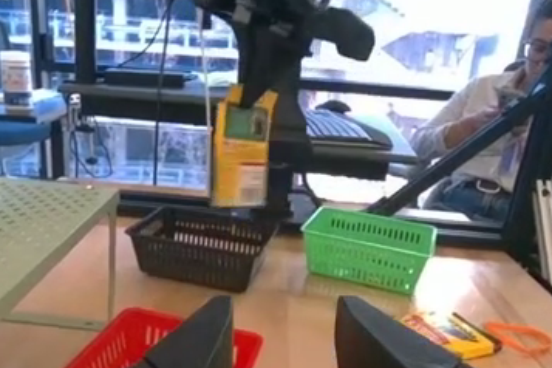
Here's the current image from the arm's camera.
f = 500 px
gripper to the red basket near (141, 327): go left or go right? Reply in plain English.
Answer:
The answer is left.
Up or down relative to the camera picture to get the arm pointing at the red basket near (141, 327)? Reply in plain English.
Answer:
Shift down.
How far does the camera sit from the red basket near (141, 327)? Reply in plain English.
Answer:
The depth is 0.394 metres.
